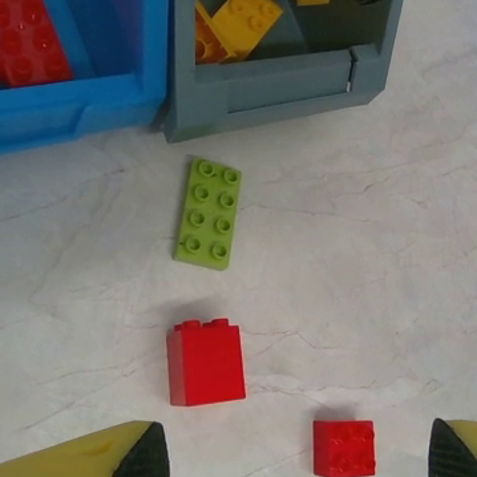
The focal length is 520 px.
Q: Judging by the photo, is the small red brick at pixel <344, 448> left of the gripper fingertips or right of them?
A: right
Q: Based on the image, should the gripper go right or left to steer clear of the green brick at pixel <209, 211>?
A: right
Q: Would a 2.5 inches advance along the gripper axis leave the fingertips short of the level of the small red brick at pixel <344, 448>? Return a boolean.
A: true
